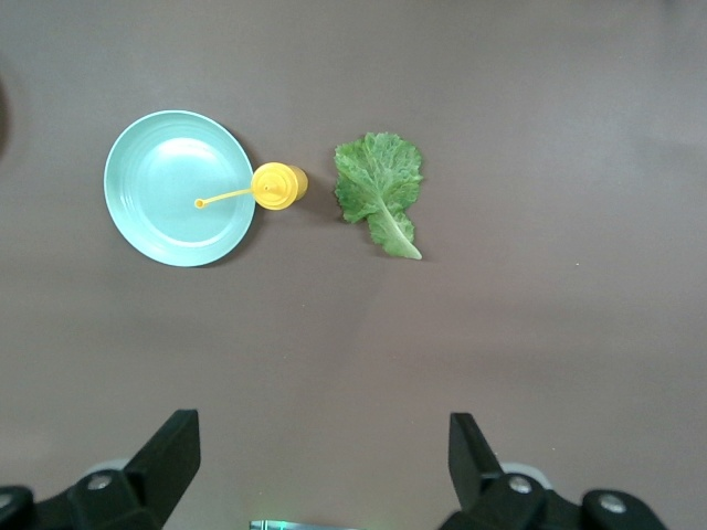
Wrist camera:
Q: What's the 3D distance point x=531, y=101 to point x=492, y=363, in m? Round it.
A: 0.36 meters or so.
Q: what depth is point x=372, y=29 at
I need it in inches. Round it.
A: The depth is 21 inches.
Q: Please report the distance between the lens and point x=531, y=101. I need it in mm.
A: About 539 millimeters.
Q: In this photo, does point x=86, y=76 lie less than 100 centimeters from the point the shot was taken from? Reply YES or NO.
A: YES.
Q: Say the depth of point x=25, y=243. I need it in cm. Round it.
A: Around 59 centimeters.
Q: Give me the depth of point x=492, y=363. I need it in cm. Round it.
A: It's 61 centimeters away.
